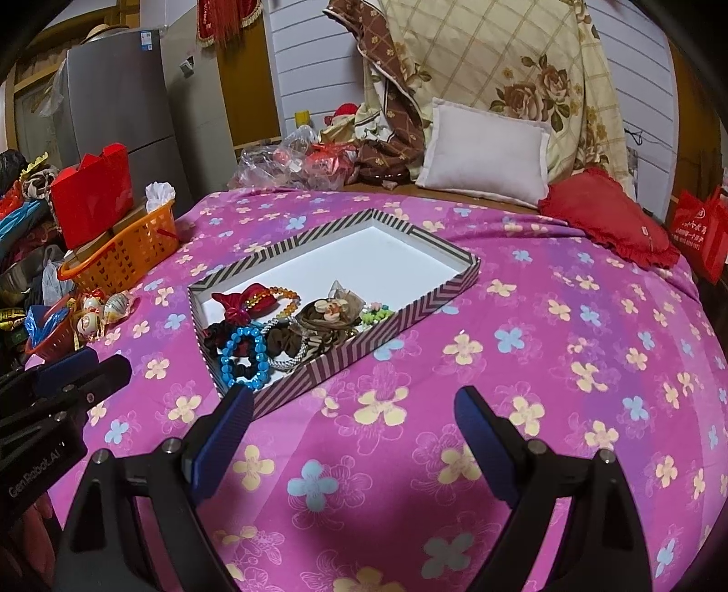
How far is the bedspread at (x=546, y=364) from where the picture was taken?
9.2 inches
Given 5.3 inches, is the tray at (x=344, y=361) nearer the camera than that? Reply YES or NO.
NO
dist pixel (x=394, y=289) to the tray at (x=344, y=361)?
5.2 inches
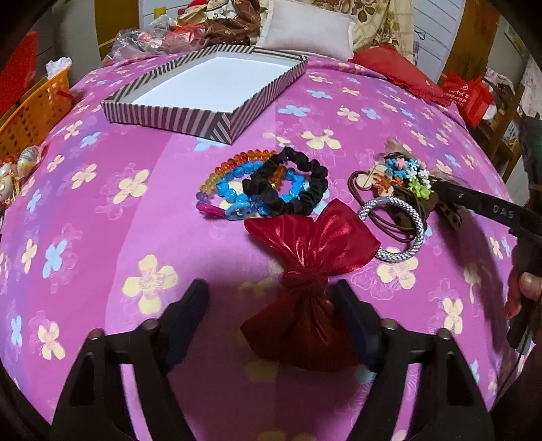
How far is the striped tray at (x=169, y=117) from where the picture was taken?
7.0 inches
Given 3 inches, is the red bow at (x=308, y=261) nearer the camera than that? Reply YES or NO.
NO
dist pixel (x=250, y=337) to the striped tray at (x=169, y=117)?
8.4 inches
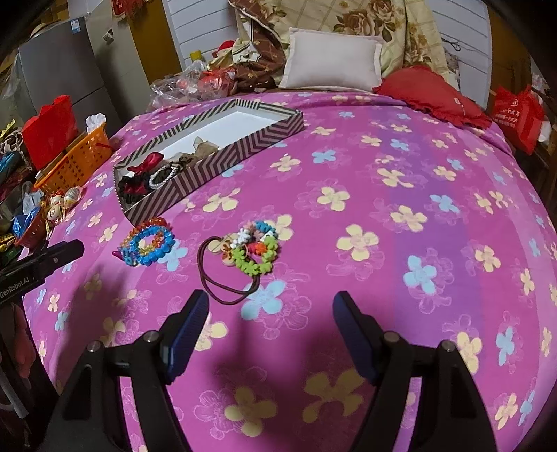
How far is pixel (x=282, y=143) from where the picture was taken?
12.9 inches
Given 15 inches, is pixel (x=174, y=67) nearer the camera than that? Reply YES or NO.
NO
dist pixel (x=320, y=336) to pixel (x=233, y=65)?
42.0 inches
